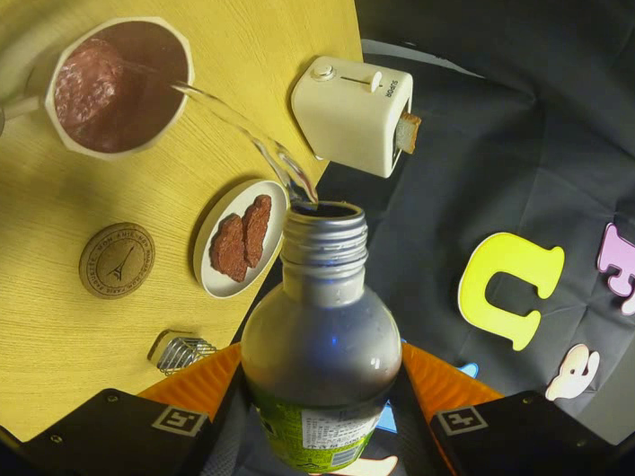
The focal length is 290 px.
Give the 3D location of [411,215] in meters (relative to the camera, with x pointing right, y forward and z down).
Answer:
(0.238, 0.716, -0.063)

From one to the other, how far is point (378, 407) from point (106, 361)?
0.34 m

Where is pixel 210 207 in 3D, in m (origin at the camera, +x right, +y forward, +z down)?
(-0.138, 0.361, -0.044)

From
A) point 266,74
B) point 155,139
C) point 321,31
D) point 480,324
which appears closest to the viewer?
point 155,139

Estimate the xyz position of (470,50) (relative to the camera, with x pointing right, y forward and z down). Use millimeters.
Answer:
(487, 661, -686)

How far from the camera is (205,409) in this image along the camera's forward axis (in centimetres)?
8.0

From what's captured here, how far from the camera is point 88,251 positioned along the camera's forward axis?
20.8 centimetres

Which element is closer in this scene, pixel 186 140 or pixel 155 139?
pixel 155 139

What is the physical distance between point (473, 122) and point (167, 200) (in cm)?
85.3

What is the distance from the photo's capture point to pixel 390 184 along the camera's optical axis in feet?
2.42

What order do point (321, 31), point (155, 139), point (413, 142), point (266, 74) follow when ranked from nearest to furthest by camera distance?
1. point (155, 139)
2. point (266, 74)
3. point (321, 31)
4. point (413, 142)

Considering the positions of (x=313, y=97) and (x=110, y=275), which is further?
(x=313, y=97)

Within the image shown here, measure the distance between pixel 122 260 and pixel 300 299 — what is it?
247 millimetres

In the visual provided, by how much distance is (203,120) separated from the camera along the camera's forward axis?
279mm

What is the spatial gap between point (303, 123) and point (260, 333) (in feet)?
1.40

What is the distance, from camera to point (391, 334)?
0.338 ft

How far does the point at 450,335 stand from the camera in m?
0.65

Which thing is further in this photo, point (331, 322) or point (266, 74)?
point (266, 74)

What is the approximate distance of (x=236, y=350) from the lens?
5.08 inches

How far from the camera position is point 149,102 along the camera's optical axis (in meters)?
0.14

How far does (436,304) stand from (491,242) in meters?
0.24

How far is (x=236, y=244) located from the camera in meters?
0.41

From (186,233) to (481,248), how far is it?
2.201 feet
